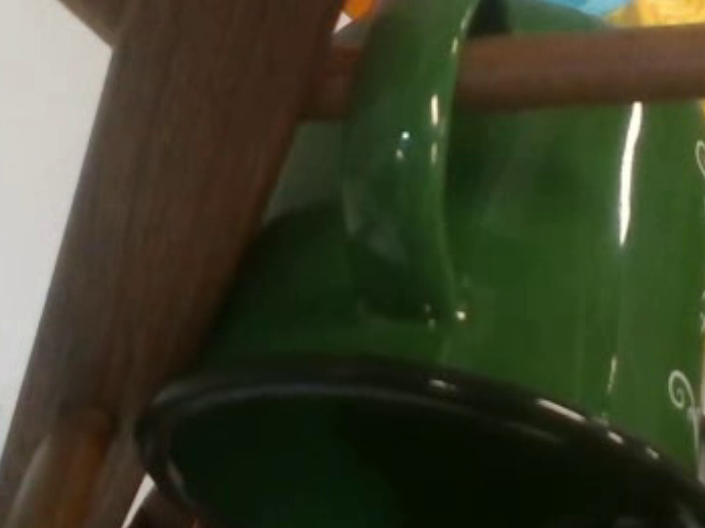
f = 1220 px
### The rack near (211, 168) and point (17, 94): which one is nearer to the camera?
the rack near (211, 168)

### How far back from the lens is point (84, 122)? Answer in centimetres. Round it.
52 cm

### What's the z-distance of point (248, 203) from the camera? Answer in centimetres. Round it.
16 cm

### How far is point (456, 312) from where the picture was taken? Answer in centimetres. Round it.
15 cm

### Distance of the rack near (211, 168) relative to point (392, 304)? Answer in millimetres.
29 mm

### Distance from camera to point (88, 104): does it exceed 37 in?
no

